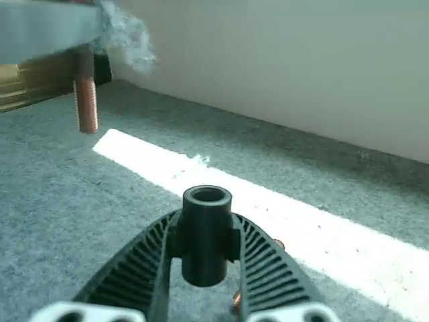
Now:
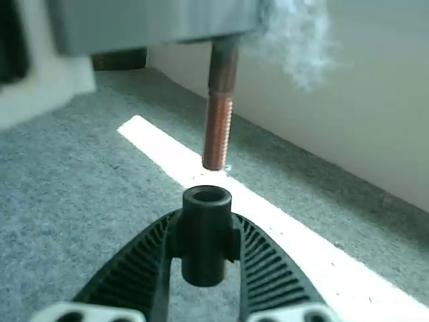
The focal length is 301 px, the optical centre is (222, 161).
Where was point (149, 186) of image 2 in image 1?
[133, 193]
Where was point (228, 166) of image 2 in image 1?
[207, 158]
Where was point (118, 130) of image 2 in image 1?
[94, 147]
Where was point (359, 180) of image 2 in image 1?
[336, 142]
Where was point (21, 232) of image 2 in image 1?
[17, 264]
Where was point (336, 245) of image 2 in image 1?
[320, 208]
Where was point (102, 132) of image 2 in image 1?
[79, 153]
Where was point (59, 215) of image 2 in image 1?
[51, 241]
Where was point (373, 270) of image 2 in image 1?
[358, 222]
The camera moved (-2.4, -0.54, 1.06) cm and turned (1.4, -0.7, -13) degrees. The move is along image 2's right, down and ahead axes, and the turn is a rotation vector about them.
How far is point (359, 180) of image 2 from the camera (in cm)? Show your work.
Same point in image 1: (336, 142)
Lens distortion: small
Corrected for the turn = (336, 142) rotated by (-1.4, 0.7, 13) degrees = (341, 176)
Parallax in x = 341 - 359 = -18 px
Pixels from centre = 341 - 222 = 119 px
Depth = (focal length × move right - pixels from centre × move ahead) / parallax = (301 × (-2.4) - 119 × 1.06) / (-18) = (-722.4 - 126.14) / (-18) = -848.54 / (-18) = 47.1 cm
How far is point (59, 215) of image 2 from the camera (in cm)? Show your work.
Same point in image 1: (51, 241)
Lens distortion: small
Corrected for the turn = (51, 241) rotated by (-1.4, 0.7, 13) degrees = (41, 208)
Parallax in x = 41 - 59 = -18 px
Pixels from centre = 41 - 222 = -181 px
Depth = (focal length × move right - pixels from centre × move ahead) / parallax = (301 × (-2.4) - (-181) × 1.06) / (-18) = (-722.4 - (-191.86)) / (-18) = -530.54 / (-18) = 29.5 cm
